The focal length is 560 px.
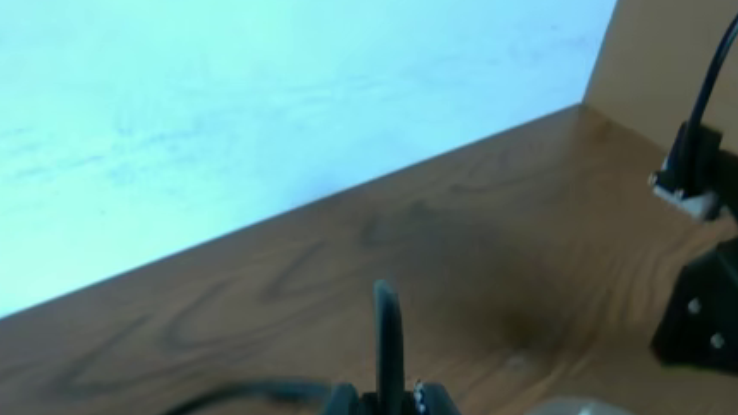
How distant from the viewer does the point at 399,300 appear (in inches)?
22.93

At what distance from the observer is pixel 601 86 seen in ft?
3.110

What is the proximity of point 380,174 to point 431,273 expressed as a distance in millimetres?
179

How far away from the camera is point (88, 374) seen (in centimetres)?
48.0

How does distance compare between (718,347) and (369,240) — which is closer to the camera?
(718,347)

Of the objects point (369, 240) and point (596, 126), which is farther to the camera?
point (596, 126)

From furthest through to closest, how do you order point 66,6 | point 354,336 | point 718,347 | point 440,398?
point 354,336 > point 66,6 > point 718,347 > point 440,398

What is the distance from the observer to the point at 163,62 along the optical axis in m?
0.479

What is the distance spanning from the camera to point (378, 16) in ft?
1.957

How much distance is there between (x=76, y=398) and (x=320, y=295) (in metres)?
0.232

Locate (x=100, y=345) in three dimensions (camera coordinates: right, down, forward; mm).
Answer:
(-240, 124, 503)

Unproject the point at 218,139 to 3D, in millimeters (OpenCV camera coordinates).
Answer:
(-147, -66, 556)

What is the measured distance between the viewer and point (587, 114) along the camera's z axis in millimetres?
961

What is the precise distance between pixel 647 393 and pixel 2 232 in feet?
1.965

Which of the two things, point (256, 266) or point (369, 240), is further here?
point (369, 240)

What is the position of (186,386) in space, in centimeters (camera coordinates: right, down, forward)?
(-15.7, 15.5, 48.2)

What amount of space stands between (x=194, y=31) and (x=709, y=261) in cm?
42.0

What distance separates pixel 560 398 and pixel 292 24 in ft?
1.423

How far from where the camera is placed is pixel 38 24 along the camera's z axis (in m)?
0.407

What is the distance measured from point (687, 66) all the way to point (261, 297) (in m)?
0.708

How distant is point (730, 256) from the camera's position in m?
0.271

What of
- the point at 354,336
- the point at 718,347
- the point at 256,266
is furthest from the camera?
the point at 256,266

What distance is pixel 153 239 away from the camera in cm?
57.3
